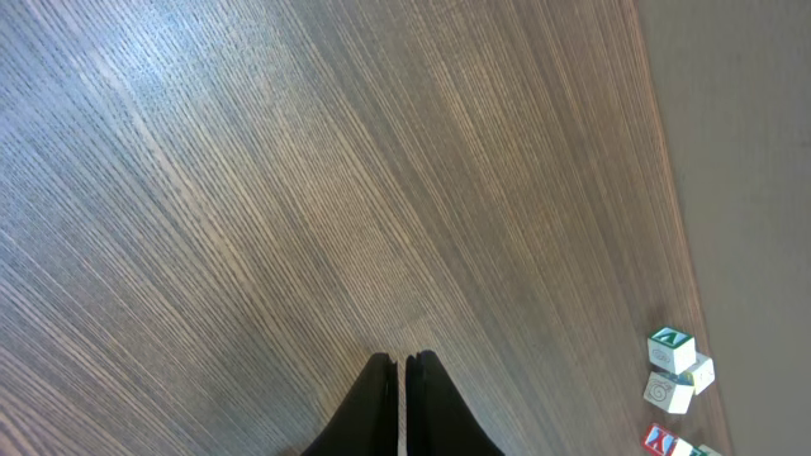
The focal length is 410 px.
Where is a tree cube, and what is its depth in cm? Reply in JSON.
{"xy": [657, 437], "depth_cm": 43.6}
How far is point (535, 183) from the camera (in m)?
0.328
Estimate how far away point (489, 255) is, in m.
0.321
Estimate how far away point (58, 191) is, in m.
0.206
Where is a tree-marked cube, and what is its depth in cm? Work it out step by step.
Position in the image: (672, 343)
Opposite edges: (671, 328), (671, 371)
Apparent span = 371 - 328 = 43 px
Physical span ≈ 4.2 cm
Distance = focal length * physical span / apparent span = 410 * 4.2 / 43 = 40.0 cm
